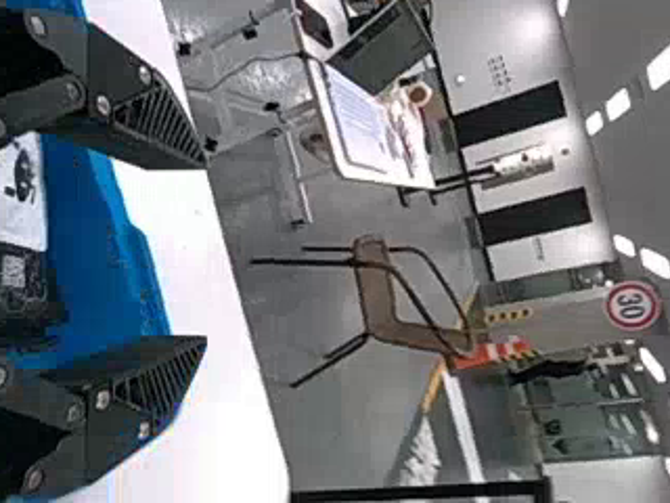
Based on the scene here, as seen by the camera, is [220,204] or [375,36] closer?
[375,36]

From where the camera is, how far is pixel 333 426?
216.7 cm

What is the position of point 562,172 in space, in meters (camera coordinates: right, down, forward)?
(4.420, -1.532, 8.606)

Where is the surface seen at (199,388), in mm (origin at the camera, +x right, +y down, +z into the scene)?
(-118, 121, 406)

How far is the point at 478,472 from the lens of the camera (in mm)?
4672

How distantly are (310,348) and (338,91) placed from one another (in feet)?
4.43

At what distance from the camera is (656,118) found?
4.90 meters

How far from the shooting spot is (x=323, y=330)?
7.578ft

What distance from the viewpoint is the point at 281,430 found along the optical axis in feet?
5.88

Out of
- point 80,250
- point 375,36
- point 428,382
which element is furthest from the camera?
point 428,382

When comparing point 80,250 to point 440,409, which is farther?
point 440,409

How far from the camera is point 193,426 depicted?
0.39 metres

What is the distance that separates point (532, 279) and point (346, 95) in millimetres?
9305

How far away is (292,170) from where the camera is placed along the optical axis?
2.27 metres

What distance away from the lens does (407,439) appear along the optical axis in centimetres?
304.0

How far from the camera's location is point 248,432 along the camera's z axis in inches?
17.66

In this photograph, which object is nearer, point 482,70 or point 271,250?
point 271,250

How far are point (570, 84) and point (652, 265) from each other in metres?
3.52

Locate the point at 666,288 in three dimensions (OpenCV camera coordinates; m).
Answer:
(4.602, 0.508, 6.047)

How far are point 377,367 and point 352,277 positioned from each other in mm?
597

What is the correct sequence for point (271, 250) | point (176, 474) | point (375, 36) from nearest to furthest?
1. point (176, 474)
2. point (375, 36)
3. point (271, 250)

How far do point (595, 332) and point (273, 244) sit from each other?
22.182 ft

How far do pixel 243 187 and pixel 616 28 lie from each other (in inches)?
229.55
